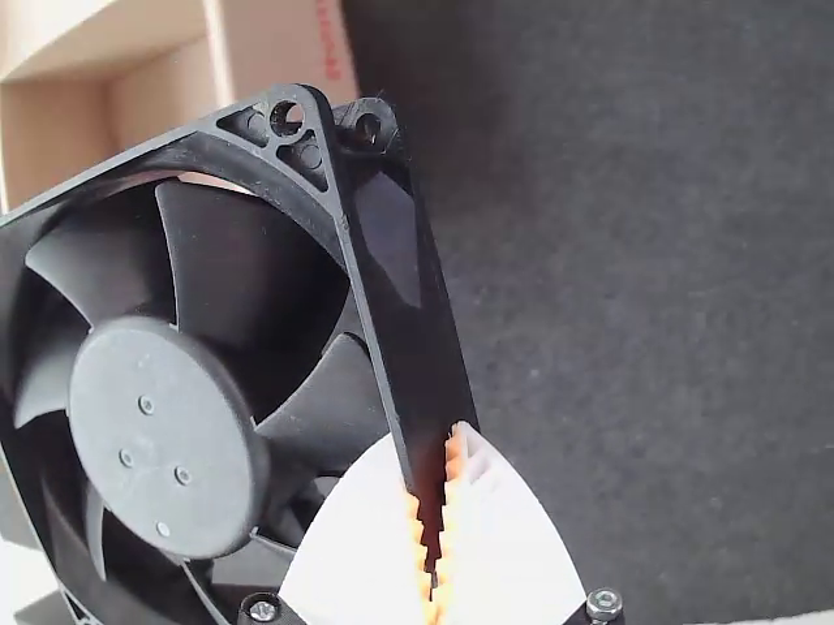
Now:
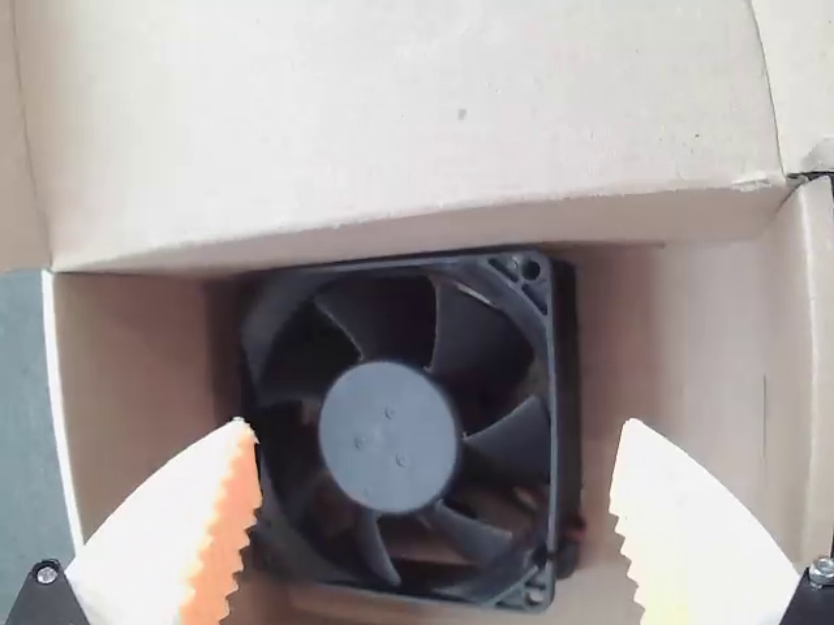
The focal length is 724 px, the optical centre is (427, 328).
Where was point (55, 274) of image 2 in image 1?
[0, 85]
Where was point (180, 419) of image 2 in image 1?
[68, 150]
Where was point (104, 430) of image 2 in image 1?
[25, 152]
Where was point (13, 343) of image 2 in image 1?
out of view
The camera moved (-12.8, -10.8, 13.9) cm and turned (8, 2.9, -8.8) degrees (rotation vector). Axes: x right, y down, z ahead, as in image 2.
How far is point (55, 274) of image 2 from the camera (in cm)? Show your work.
Same point in image 1: (0, 85)
Lens distortion: too large to triangulate
Estimated depth ≈ 15.6 cm
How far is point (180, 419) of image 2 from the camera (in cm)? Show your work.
Same point in image 1: (68, 150)
Lens distortion: too large to triangulate
Estimated depth ≈ 19.8 cm
